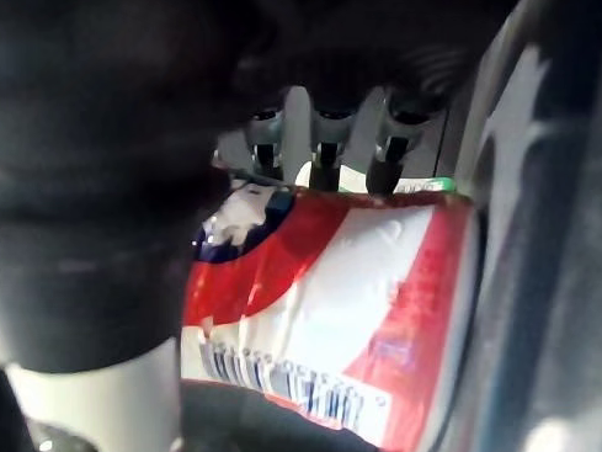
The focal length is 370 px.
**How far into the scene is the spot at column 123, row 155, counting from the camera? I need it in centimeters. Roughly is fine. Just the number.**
5

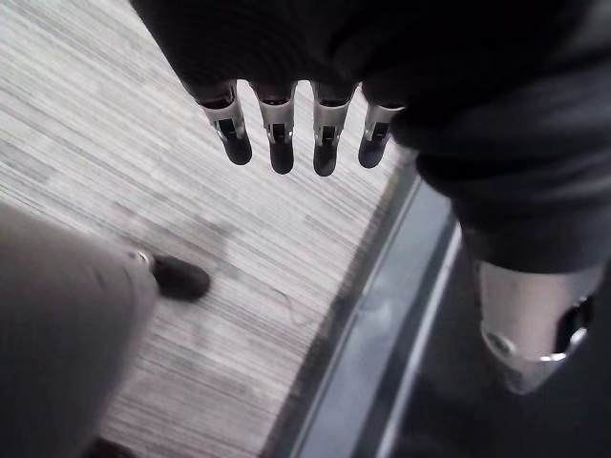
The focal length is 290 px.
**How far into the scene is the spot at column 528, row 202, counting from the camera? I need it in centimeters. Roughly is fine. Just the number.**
6

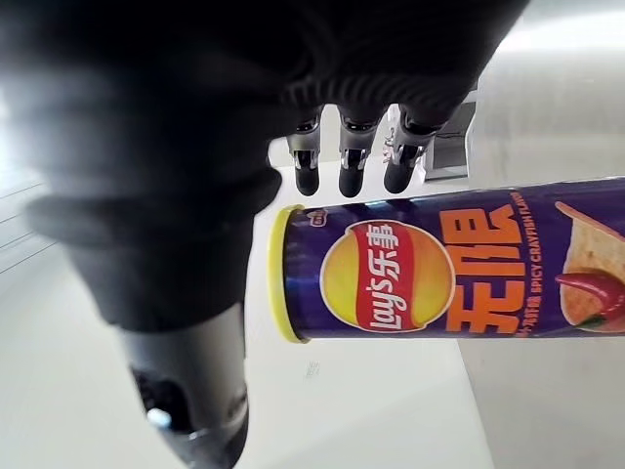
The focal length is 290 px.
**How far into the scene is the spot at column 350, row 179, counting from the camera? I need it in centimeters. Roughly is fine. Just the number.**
19

